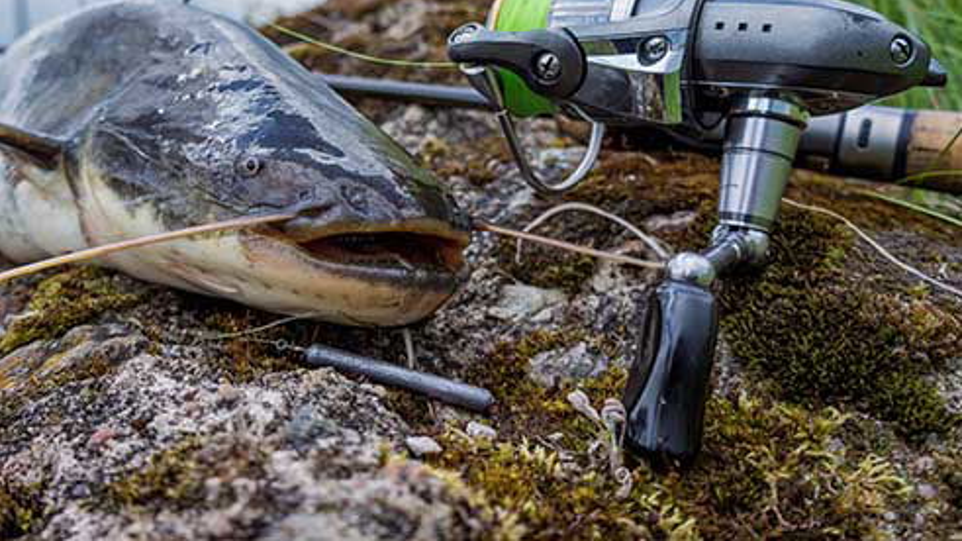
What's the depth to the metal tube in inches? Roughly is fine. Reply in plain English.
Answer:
About 12 in.
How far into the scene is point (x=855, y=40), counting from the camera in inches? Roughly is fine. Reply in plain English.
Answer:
The camera is 12 in from point (x=855, y=40).
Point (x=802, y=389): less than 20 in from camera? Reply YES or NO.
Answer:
YES
